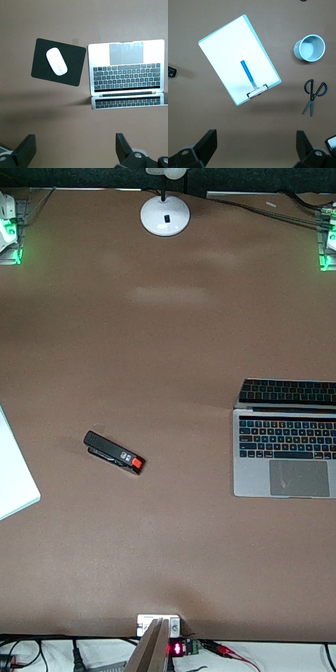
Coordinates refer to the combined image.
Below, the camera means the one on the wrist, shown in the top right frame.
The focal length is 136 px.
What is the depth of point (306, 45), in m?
0.544
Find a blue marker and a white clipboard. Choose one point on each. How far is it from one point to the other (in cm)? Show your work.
Blue marker: pixel (248, 74), depth ~ 55.5 cm
White clipboard: pixel (231, 49), depth ~ 55.1 cm
Offset across the image ~ 12.3 cm
Depth offset = 55.5 - 55.1 = 0.4 cm
Total distance = sqrt(offset across the image**2 + depth offset**2) = sqrt(12.3**2 + 0.4**2) = 12.3 cm
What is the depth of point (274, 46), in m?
0.552
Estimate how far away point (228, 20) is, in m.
0.534
